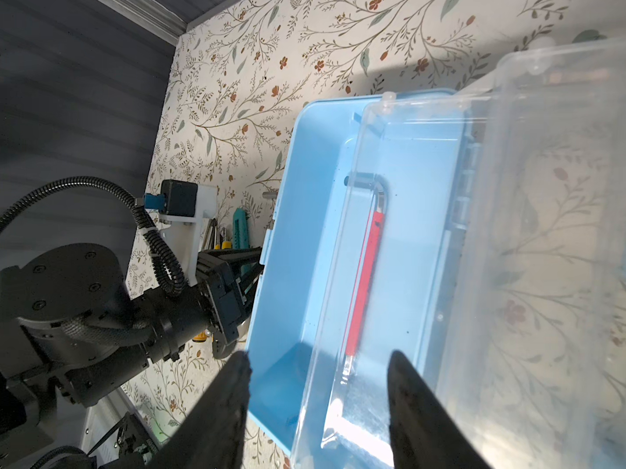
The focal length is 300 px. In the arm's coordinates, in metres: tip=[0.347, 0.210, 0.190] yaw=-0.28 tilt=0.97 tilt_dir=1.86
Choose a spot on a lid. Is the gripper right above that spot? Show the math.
Lid: pixel (556, 283)
Where the gripper would land: (458, 324)
Offset right in the image ≈ 0.066 m
Offset up in the image ≈ 0.026 m
Image right, in the arm's axes = (cos(yaw), sin(yaw)) = (cos(-0.28), sin(-0.28)) = (0.961, -0.276)
Image up, in the arm's axes = (-sin(yaw), cos(yaw)) = (0.276, 0.961)
Move = offset right · image right + offset up · image up = 0.066 · (0.961, -0.276) + 0.026 · (0.276, 0.961) = (0.071, 0.007) m
Target = tip + move = (0.347, 0.210) + (0.071, 0.007) = (0.418, 0.217) m
Length of the move = √(0.071² + 0.007²) = 0.071 m
Lined up (within 0.02 m)? 0.071 ≥ 0.02, so no
